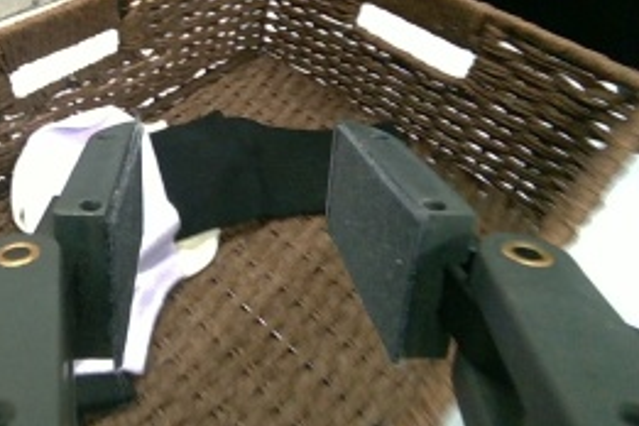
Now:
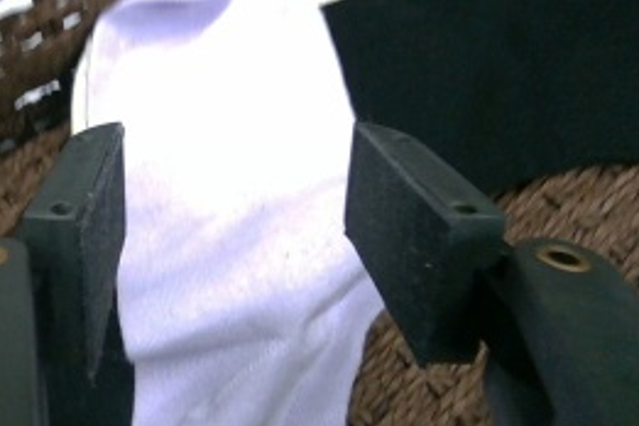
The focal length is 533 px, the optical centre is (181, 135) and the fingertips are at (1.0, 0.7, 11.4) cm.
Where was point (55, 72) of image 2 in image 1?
[4, 163]
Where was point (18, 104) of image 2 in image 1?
out of view
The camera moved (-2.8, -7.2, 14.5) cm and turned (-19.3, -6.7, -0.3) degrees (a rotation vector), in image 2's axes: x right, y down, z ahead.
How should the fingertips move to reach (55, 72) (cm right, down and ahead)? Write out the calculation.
Match in image 1: (4, 163)
Lens distortion: small
Without the rotation = (4, 163) rotated by (19.3, 6.7, 0.3) degrees = (66, -20)
Shift in y = -20 - 72 = -92 px
Pixels from centre = -20 - 135 = -155 px
Depth = (focal length * move down - pixels from centre * move ahead) / shift = (533 * (-7.2) - (-155) * 14.5) / (-92) = (-3837.6 - (-2247.5)) / (-92) = -1590.1 / (-92) = 17.3 cm
Right of the camera = (x - centre x) * depth / focal length = (55 - 181) * 17.3 / 533 = -4.1 cm
Down from the camera = (y - centre y) * depth / focal length = (72 - 135) * 17.3 / 533 = -2.0 cm
From the fingertips = (right, down, depth) - fingertips = (-4.1, -2.0, 17.3) - (1.0, 0.7, 11.4) = (-5.1, -2.7, 5.9) cm
Between the fingers? no
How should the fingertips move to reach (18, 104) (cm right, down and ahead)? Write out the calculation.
Match in image 1: out of view, so can't triangulate
Depth by eye ~ 18.3 cm
Right of the camera = (x - centre x) * depth / focal length = (18 - 181) * 18.3 / 533 = -5.6 cm
Down from the camera = (y - centre y) * depth / focal length = (104 - 135) * 18.3 / 533 = -1.1 cm
From the fingertips = (right, down, depth) - fingertips = (-5.6, -1.1, 18.3) - (1.0, 0.7, 11.4) = (-6.6, -1.8, 6.9) cm
Between the fingers? no
